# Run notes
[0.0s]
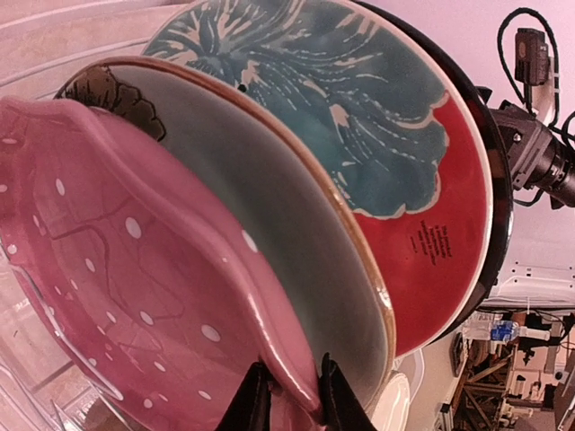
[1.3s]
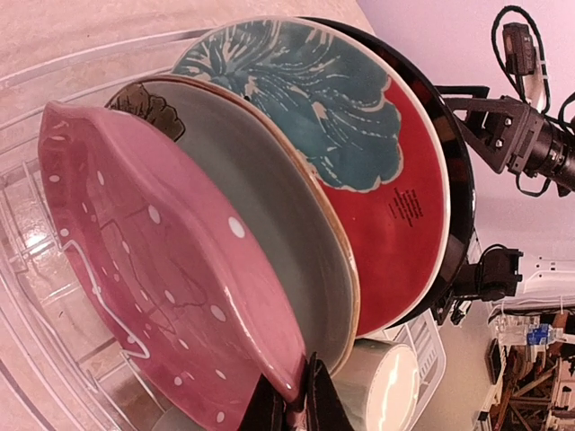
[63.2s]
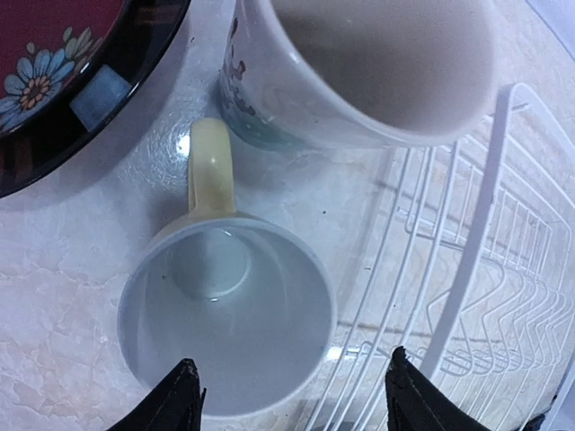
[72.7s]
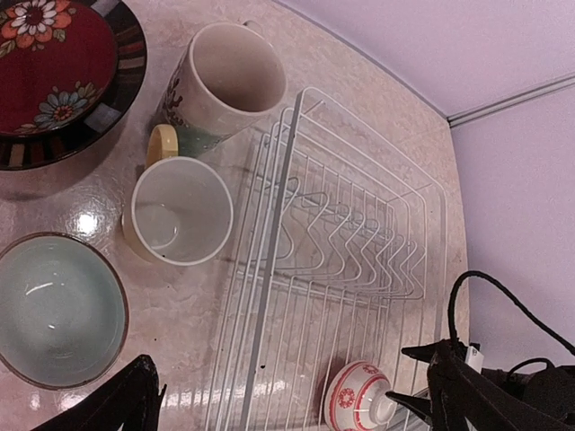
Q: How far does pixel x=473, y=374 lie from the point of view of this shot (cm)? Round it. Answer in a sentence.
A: The camera is 7 cm from pixel x=473, y=374.
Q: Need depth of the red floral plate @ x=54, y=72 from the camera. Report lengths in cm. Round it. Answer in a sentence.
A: The camera is 21 cm from the red floral plate @ x=54, y=72.
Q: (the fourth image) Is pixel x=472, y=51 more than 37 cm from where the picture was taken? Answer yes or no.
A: yes
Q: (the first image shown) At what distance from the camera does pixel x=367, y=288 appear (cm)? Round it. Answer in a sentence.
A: That's 8 cm.
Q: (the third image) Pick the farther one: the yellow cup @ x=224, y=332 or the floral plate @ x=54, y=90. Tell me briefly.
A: Probably the yellow cup.
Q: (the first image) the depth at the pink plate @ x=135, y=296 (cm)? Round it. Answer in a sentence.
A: Its depth is about 11 cm.
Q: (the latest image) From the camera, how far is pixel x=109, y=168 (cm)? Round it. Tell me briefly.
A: 28 cm.
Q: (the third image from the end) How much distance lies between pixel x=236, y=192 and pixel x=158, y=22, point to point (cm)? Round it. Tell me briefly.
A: Just about 28 cm.
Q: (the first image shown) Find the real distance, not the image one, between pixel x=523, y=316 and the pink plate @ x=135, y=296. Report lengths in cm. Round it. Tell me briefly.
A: Estimated: 99 cm.
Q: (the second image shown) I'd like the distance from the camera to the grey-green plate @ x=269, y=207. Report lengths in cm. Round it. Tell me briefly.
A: Somewhere near 13 cm.
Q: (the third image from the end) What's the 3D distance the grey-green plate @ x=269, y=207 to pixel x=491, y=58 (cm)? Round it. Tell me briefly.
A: Around 63 cm, point to point.
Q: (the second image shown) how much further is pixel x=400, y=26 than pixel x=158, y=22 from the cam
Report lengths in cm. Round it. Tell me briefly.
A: Roughly 29 cm farther from the camera.
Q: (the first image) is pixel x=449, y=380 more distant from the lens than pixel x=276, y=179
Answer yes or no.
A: yes
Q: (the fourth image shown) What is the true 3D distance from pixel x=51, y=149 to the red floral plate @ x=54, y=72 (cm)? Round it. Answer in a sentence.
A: I'd say 8 cm.
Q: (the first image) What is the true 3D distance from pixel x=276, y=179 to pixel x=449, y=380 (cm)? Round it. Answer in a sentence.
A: It's about 95 cm.
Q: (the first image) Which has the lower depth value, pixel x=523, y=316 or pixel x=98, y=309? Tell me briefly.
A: Closer: pixel x=98, y=309
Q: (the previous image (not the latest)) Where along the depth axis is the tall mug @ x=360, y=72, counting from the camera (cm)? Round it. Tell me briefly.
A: Around 16 cm.
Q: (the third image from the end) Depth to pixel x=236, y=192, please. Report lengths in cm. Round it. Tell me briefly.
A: Roughly 13 cm.
